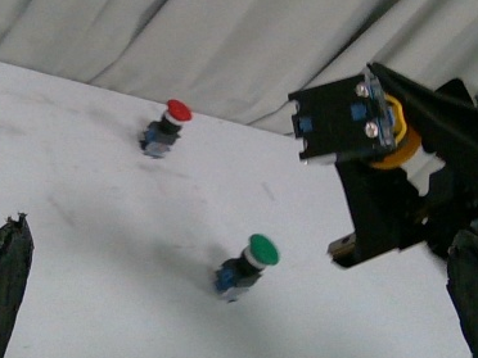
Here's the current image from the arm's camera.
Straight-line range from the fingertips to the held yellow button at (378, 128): 0.118 metres.
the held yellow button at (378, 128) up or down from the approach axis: Down.
